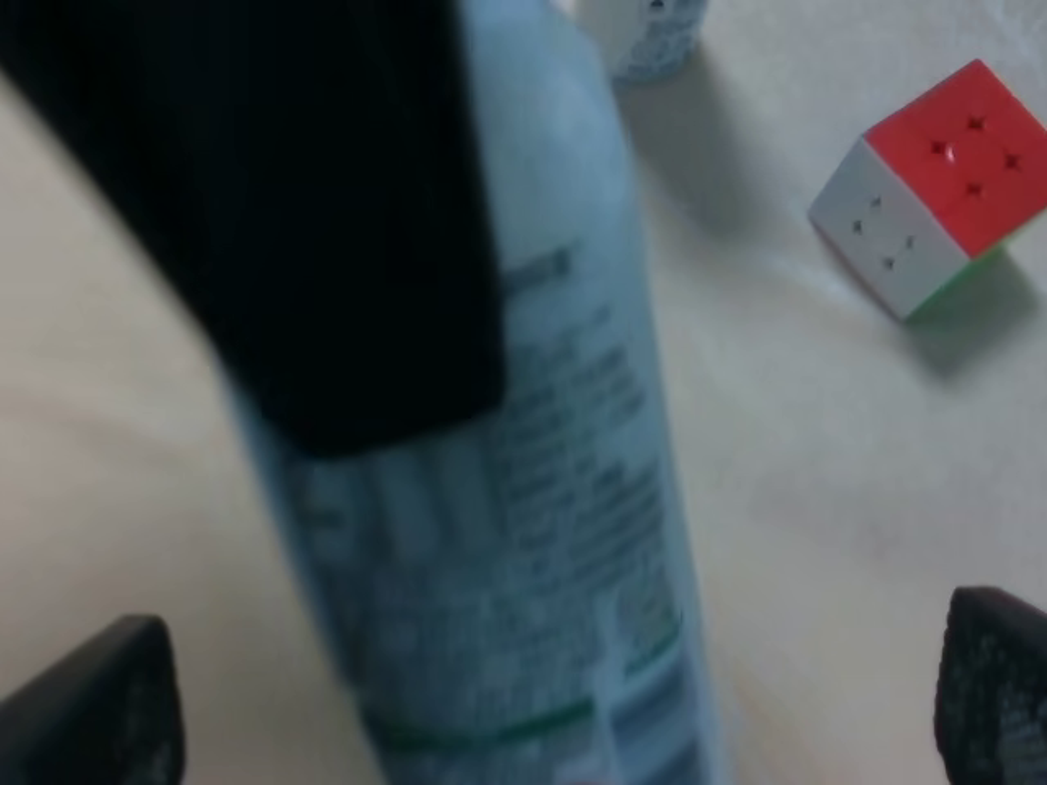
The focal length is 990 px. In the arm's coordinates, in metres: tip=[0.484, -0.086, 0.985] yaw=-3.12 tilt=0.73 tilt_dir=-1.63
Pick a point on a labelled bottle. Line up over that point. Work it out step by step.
Labelled bottle: pixel (565, 493)
Where the gripper would land: (547, 641)
Offset right in the picture: about -0.001 m
Offset up in the picture: about 0.013 m
Picture right, in the arm's axes = (cos(yaw), sin(yaw)) = (cos(-3.12), sin(-3.12)) = (-1.000, -0.022)
Picture up, in the arm's axes = (-sin(yaw), cos(yaw)) = (0.022, -1.000)
Move = offset right * picture right + offset up * picture up = -0.001 * (-1.000, -0.022) + 0.013 * (0.022, -1.000) = (0.001, -0.013) m
Goal = tip + move = (0.484, -0.086) + (0.001, -0.013) = (0.485, -0.099) m
Distance to move = sqrt(0.001^2 + (-0.013)^2) = 0.013 m
Lined up to begin with (within 0.02 m)? 0.013 < 0.02, so yes
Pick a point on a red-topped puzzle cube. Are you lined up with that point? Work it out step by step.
Red-topped puzzle cube: pixel (931, 187)
Where the gripper would land: (547, 641)
Offset right in the picture: about 0.156 m
Offset up in the picture: about 0.167 m
Picture right, in the arm's axes = (cos(yaw), sin(yaw)) = (cos(-3.12), sin(-3.12)) = (-1.000, -0.022)
Picture up, in the arm's axes = (-sin(yaw), cos(yaw)) = (0.022, -1.000)
Move = offset right * picture right + offset up * picture up = 0.156 * (-1.000, -0.022) + 0.167 * (0.022, -1.000) = (-0.152, -0.170) m
Goal = tip + move = (0.484, -0.086) + (-0.152, -0.170) = (0.332, -0.256) m
Distance to move = sqrt((-0.152)^2 + (-0.170)^2) = 0.228 m
Lined up (within 0.02 m)? 0.228 >= 0.02, so no
